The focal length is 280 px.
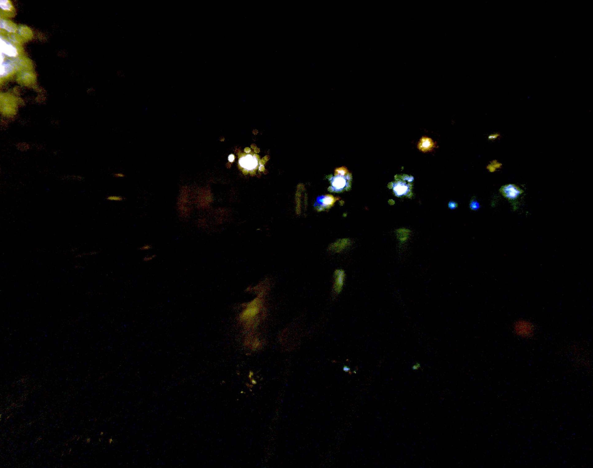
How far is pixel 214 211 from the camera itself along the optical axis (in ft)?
46.0

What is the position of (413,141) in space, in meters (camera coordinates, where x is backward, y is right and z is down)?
(-44.93, 18.81, -14.93)

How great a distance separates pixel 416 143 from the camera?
44390 mm

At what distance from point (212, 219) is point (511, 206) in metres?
36.0

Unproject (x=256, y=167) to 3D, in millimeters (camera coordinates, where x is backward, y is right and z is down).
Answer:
(-17195, -2604, -4118)

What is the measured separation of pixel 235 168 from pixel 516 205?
35814 mm

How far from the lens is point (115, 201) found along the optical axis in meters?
9.48

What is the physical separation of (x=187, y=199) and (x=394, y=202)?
43372mm

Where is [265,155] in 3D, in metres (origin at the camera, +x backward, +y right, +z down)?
(-17.64, -2.09, -5.05)

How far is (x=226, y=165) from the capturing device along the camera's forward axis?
48.3 feet

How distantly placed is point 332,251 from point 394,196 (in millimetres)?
42506

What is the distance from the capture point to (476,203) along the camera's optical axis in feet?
120

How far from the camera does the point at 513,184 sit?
3358cm

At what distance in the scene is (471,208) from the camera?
1476 inches

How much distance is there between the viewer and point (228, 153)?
48.8ft

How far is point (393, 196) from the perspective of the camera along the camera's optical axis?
50.1 meters
